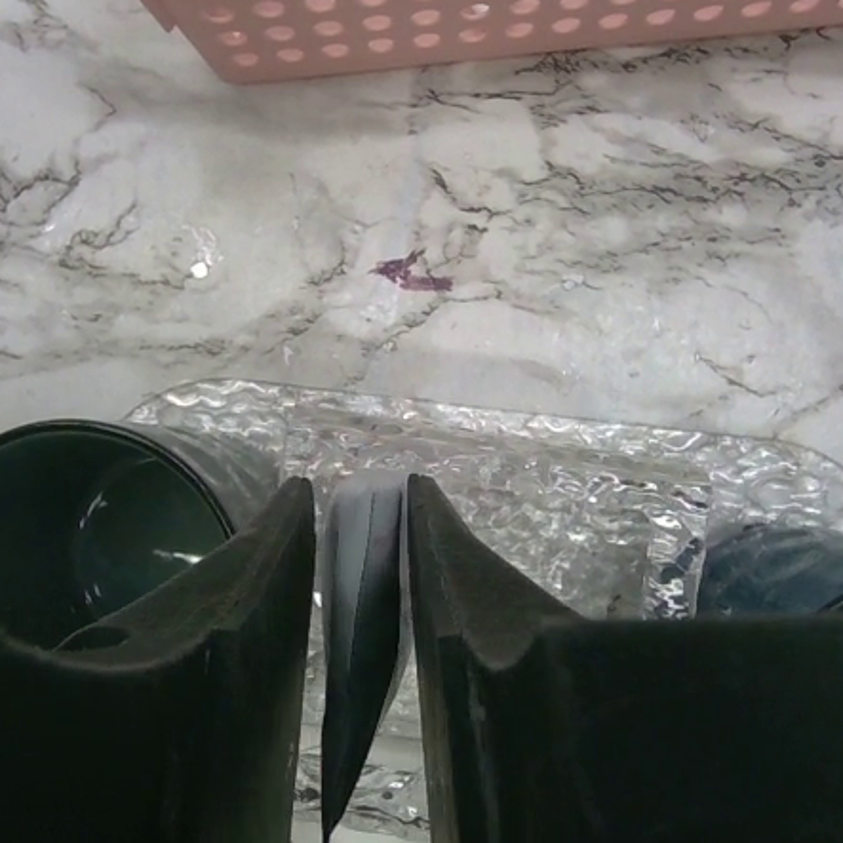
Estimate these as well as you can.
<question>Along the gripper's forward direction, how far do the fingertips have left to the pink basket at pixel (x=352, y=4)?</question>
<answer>About 5.5 inches.</answer>
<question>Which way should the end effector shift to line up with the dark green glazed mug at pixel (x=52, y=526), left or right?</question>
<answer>Left, that's it.</answer>
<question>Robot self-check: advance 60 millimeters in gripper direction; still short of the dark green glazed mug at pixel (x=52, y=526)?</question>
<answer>no</answer>
